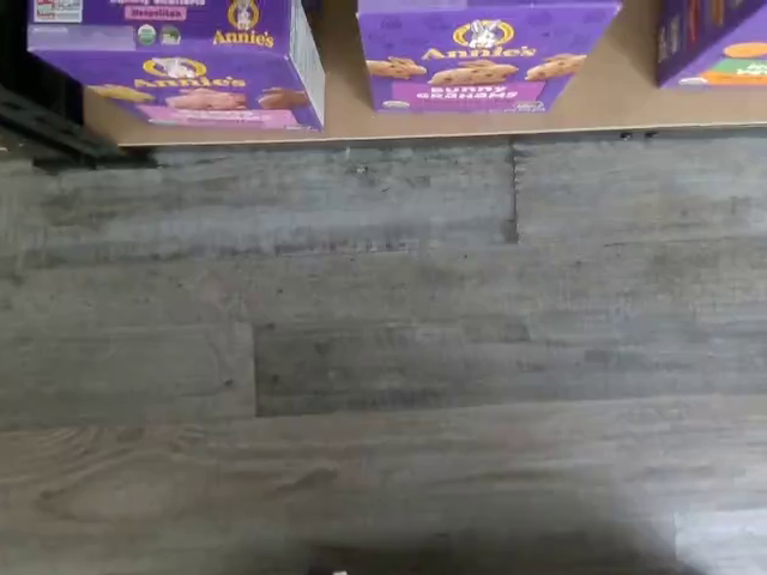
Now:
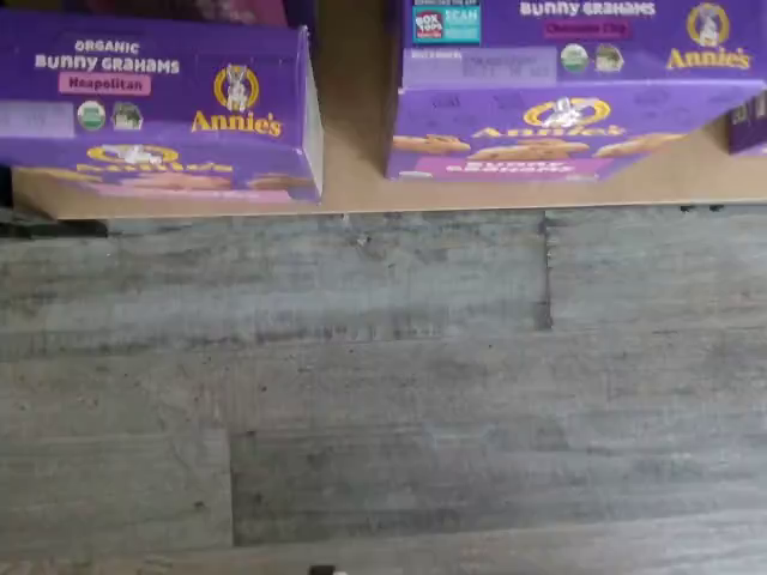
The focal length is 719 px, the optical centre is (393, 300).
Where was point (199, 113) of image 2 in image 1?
[218, 31]
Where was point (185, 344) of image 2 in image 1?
[217, 254]
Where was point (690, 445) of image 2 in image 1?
[635, 339]
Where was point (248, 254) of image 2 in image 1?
[268, 181]
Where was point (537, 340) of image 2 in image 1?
[505, 252]
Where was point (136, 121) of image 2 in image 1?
[176, 38]
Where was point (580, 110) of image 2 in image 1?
[492, 31]
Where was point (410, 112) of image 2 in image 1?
[369, 34]
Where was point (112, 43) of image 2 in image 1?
out of view
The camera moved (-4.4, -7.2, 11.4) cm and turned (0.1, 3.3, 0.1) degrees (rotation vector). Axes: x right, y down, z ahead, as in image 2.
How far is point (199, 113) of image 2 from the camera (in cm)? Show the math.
Same point in image 1: (218, 31)
Lens distortion: small
Without the rotation = (218, 31) rotated by (-0.1, -3.3, -0.1) degrees = (173, 29)
Parallax in y = 29 − 113 = -84 px
Pixels from centre = 29 − 300 = -271 px
Depth = (focal length × move down − pixels from centre × move ahead) ÷ parallax = (719 × (-7.2) − (-271) × 11.4) ÷ (-84) = (-5176.8 − (-3089.4)) ÷ (-84) = -2087.4 ÷ (-84) = 24.9 cm
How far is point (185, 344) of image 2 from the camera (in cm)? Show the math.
Same point in image 1: (217, 254)
Lens distortion: small
Without the rotation = (217, 254) rotated by (-0.1, -3.3, -0.1) degrees = (172, 255)
Parallax in y = 255 − 344 = -89 px
Pixels from centre = 255 − 300 = -45 px
Depth = (focal length × move down − pixels from centre × move ahead) ÷ parallax = (719 × (-7.2) − (-45) × 11.4) ÷ (-89) = (-5176.8 − (-513)) ÷ (-89) = -4663.8 ÷ (-89) = 52.4 cm
